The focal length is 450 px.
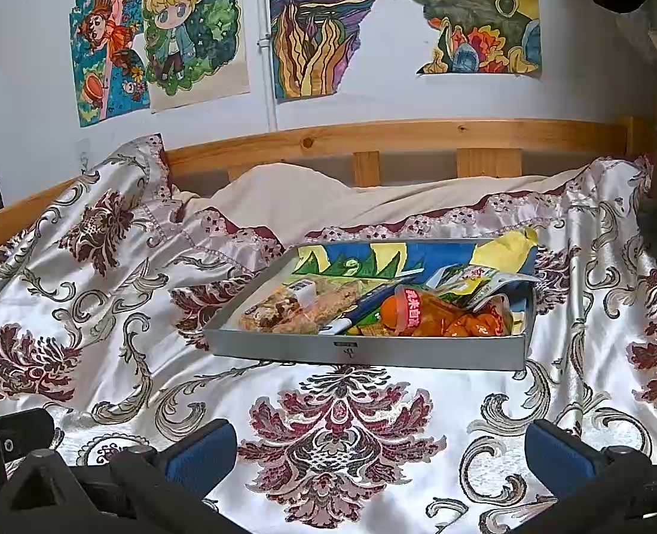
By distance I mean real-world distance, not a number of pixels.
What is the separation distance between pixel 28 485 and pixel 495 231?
0.643m

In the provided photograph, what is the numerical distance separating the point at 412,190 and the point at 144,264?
0.452 meters

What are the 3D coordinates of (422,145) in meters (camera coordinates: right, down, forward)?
(0.164, -0.222, 0.775)

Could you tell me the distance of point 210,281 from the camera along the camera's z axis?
2.098 ft

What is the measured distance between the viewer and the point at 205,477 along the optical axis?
10.9cm

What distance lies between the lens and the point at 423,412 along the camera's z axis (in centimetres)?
34.5

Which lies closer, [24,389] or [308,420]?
[308,420]

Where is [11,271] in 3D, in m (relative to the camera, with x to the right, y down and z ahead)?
(-0.453, -0.008, 0.520)

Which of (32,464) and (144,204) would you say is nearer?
(32,464)

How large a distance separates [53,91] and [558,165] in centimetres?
123.9

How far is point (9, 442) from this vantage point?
0.138 meters

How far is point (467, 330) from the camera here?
0.388m

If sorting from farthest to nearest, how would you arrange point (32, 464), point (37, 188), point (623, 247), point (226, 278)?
point (37, 188) > point (226, 278) > point (623, 247) > point (32, 464)

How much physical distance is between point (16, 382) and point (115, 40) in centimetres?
85.2

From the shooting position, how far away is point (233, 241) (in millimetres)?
702

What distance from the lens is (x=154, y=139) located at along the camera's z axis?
86.9cm

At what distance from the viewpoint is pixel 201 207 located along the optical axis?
81.0 centimetres

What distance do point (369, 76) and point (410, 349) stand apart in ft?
2.014

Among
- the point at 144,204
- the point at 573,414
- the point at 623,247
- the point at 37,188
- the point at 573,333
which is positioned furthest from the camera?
the point at 37,188

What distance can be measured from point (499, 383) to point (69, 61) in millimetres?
1219

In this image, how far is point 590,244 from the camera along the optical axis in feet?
1.625

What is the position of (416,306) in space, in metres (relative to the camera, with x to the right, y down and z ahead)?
(0.077, 0.034, 0.386)

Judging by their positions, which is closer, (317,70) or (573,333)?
(573,333)
